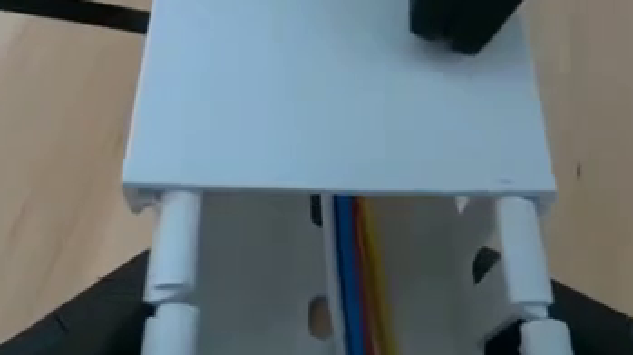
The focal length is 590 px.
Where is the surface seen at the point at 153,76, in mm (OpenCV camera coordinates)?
(-24, -15, 83)

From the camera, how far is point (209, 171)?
0.079m

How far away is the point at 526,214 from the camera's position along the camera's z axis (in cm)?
8.3

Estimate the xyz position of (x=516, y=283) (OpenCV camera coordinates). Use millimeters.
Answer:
(27, 14, 82)

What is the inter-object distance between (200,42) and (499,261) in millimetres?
55

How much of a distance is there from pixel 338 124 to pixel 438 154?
0.015 metres

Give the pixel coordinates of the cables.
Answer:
[358, 348]

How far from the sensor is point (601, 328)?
0.253ft

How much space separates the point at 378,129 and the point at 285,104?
1.4cm

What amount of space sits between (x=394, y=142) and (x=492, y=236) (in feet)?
0.070

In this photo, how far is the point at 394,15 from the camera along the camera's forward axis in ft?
0.308

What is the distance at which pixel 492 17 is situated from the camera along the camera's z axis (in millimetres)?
87

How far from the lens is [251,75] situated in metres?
0.086

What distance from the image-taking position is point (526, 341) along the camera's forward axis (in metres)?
0.082

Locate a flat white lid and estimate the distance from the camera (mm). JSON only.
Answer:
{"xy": [321, 57], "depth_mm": 89}

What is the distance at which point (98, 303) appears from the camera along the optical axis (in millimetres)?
75
